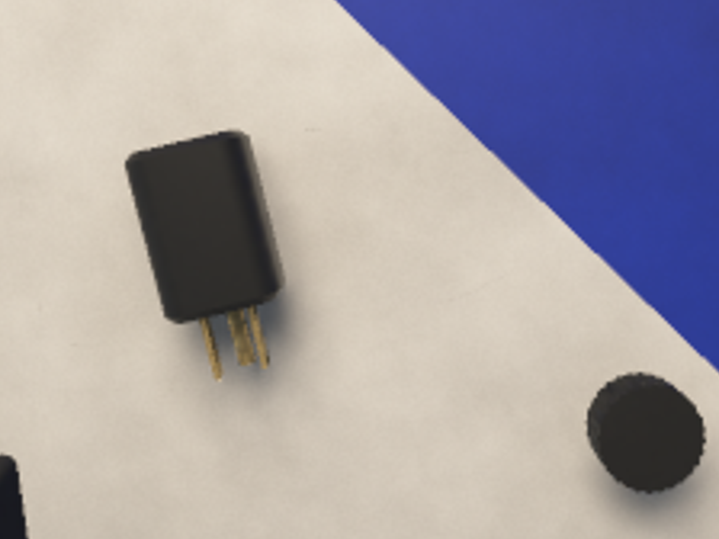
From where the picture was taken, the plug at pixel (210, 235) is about 27.9 centimeters away.
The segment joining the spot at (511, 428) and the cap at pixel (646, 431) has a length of 3.9 centimeters.
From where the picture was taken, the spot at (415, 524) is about 31.7 centimeters away.
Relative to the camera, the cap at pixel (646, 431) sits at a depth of 29.5 centimeters.
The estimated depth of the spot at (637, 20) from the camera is 30.1 centimeters.
